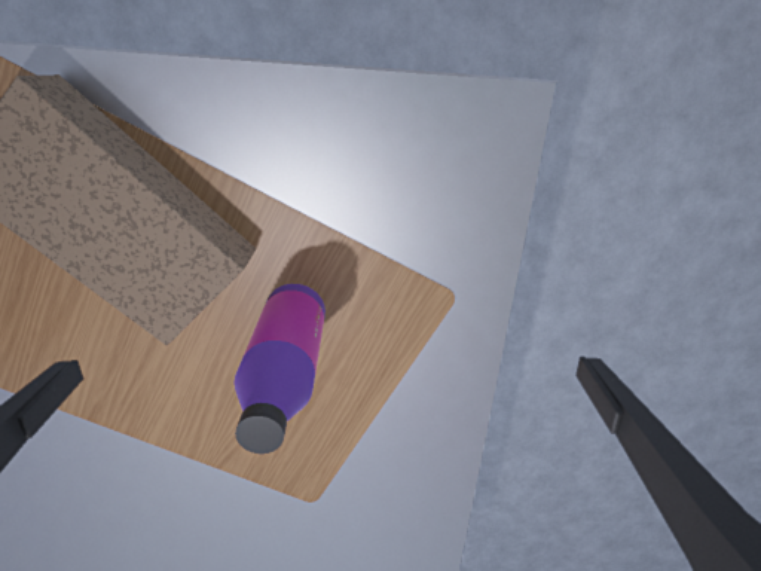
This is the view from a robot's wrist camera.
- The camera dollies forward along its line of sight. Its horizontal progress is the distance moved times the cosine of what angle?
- 66 degrees
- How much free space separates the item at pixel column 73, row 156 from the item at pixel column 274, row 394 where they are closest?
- 3.7 centimeters
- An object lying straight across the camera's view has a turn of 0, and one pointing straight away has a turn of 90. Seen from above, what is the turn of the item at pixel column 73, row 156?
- 47 degrees
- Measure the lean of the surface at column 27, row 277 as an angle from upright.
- 90 degrees
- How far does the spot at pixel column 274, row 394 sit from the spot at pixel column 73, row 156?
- 22.0 centimeters
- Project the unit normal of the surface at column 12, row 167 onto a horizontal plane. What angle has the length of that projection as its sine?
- 0 degrees
